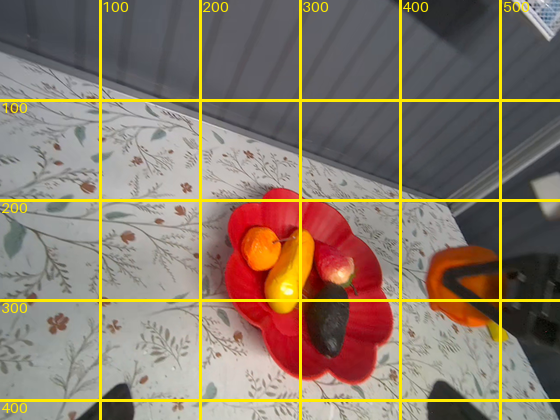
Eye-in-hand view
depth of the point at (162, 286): 32.6 centimeters
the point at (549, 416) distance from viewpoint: 53.5 centimeters
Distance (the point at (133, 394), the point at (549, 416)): 72.1 centimeters
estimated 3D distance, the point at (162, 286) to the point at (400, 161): 61.5 centimeters
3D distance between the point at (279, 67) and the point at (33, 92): 34.6 centimeters
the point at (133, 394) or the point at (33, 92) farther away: the point at (33, 92)
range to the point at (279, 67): 51.2 centimeters
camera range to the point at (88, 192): 34.4 centimeters
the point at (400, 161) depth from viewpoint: 73.0 centimeters
